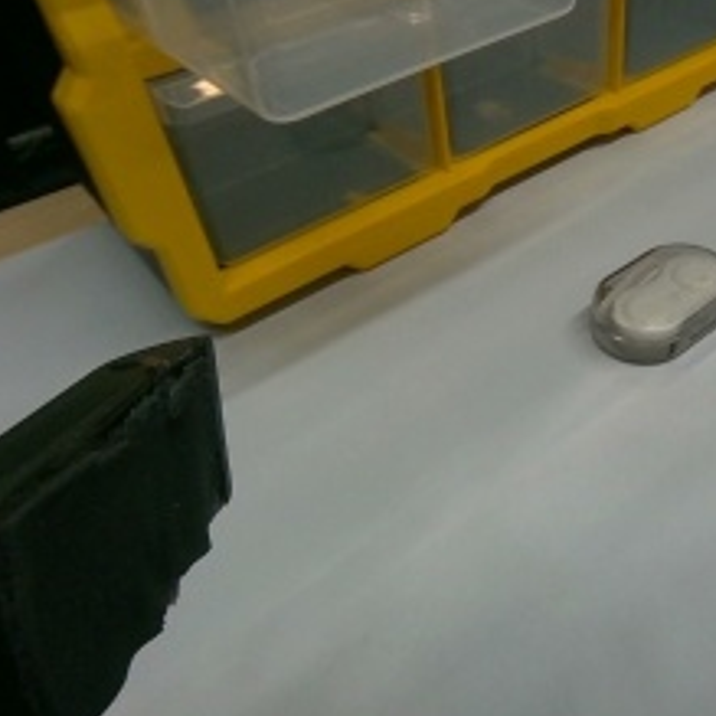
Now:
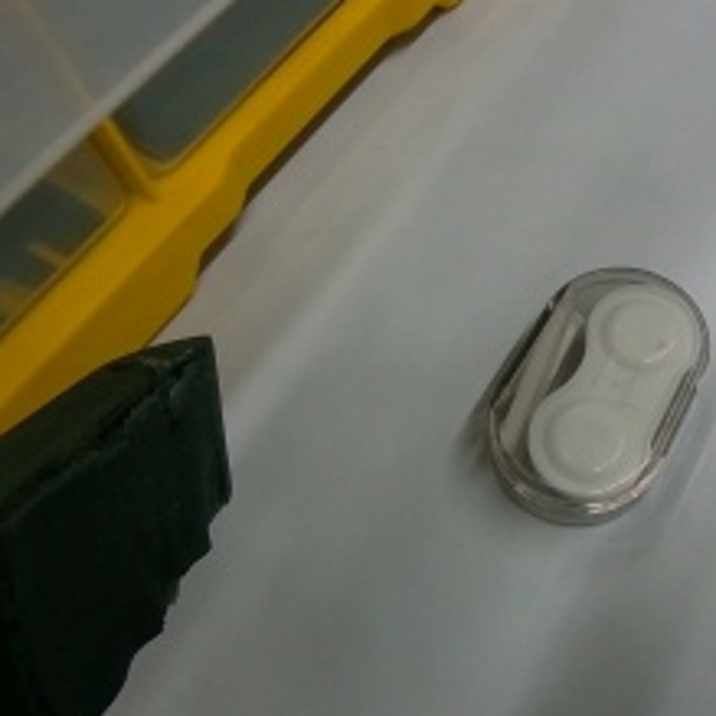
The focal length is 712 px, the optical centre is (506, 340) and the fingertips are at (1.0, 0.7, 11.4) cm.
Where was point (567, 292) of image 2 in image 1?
[656, 251]
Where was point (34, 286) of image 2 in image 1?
[372, 194]
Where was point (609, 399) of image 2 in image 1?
[666, 296]
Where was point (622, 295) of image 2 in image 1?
[688, 257]
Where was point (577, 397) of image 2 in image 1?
[647, 292]
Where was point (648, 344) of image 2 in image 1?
[697, 278]
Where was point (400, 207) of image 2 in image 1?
[576, 214]
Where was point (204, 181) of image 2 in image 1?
[474, 168]
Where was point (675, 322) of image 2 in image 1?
out of view
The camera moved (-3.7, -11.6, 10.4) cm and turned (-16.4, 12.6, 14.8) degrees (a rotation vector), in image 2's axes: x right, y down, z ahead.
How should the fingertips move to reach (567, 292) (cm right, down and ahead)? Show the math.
Match in image 1: (656, 251)
Lens distortion: small
With the camera's turn undone = (656, 251) rotated by (16.4, -12.6, -14.8) degrees = (447, 17)
Disparity in y = 17 - 292 = -275 px
Pixels from centre = 17 - 340 = -323 px
Depth = (focal length * move down - pixels from centre * move ahead) / disparity = (712 * (-11.6) - (-323) * 10.4) / (-275) = (-8259.2 - (-3359.2)) / (-275) = -4900 / (-275) = 17.8 cm
Right of the camera = (x - centre x) * depth / focal length = (567 - 506) * 17.8 / 712 = 1.5 cm
Down from the camera = (y - centre y) * depth / focal length = (292 - 340) * 17.8 / 712 = -1.2 cm
Offset = (right, down, depth) - fingertips = (1.5, -1.2, 17.8) - (1.0, 0.7, 11.4) = (0.5, -1.9, 6.4) cm
Between the fingers? no
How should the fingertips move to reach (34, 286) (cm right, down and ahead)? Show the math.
Match in image 1: (372, 194)
Lens distortion: small
With the camera's turn undone = (372, 194) rotated by (16.4, -12.6, -14.8) degrees = (106, 13)
Disparity in y = 13 - 286 = -273 px
Pixels from centre = 13 - 340 = -327 px
Depth = (focal length * move down - pixels from centre * move ahead) / disparity = (712 * (-11.6) - (-327) * 10.4) / (-273) = (-8259.2 - (-3400.8)) / (-273) = -4858.4 / (-273) = 17.8 cm
Right of the camera = (x - centre x) * depth / focal length = (34 - 506) * 17.8 / 712 = -11.8 cm
Down from the camera = (y - centre y) * depth / focal length = (286 - 340) * 17.8 / 712 = -1.4 cm
Offset = (right, down, depth) - fingertips = (-11.8, -1.4, 17.8) - (1.0, 0.7, 11.4) = (-12.8, -2.1, 6.4) cm
Between the fingers? no
